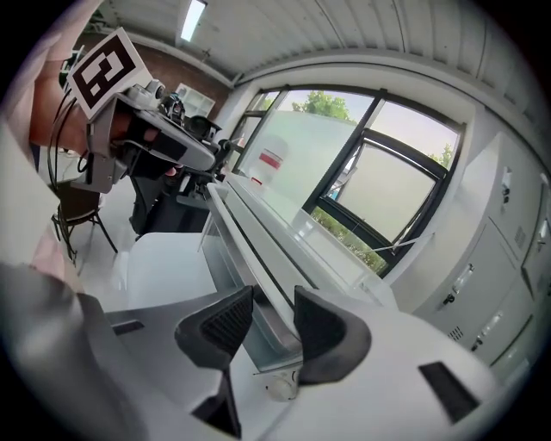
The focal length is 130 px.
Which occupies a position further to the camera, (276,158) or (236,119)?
(236,119)

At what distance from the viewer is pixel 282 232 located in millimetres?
151

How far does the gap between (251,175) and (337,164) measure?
0.800 m

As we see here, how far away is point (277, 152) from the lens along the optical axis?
39.49 inches

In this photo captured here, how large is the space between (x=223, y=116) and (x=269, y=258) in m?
3.564

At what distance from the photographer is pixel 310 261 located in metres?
0.133

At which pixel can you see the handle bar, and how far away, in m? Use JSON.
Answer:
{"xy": [250, 258], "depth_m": 0.121}

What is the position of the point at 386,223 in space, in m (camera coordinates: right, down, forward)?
(0.978, 0.007, 0.927)

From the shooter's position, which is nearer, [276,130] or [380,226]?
[380,226]

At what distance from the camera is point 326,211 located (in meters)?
1.163

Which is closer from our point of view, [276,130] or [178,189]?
[178,189]

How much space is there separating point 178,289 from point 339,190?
1399 millimetres

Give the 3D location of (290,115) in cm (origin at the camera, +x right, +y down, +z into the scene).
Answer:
(23.5, -158.7, 160.4)

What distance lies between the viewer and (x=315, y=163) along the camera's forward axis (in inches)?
51.47

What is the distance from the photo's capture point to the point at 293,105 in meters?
1.604

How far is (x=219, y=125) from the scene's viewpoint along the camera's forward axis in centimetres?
241.7

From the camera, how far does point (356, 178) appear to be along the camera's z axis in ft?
3.698

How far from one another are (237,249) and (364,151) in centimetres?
151.9
